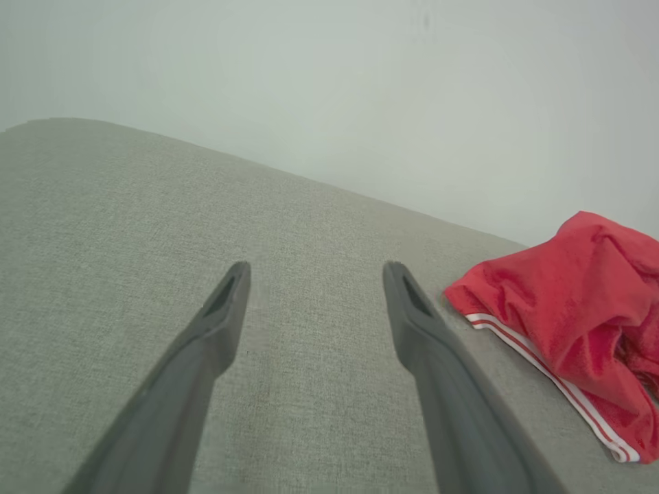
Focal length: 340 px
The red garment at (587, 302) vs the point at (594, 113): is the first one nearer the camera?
yes
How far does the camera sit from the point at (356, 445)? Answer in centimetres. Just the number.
18.6
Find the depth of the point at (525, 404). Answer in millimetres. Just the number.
248
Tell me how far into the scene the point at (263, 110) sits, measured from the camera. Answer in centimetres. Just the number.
55.1
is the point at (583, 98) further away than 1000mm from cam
no
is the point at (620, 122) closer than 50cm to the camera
no
